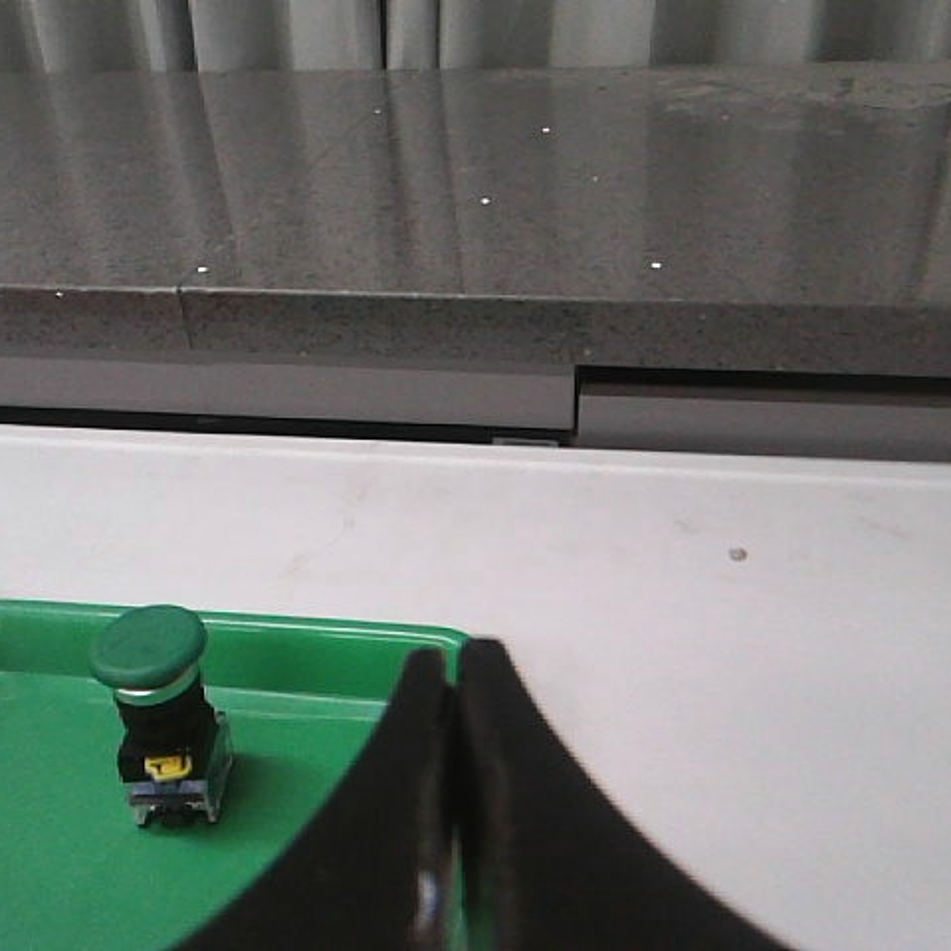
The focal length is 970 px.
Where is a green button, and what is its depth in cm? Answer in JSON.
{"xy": [149, 644], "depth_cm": 32.8}
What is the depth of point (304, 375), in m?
0.58
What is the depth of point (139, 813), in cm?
35.4
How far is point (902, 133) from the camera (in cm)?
73.9
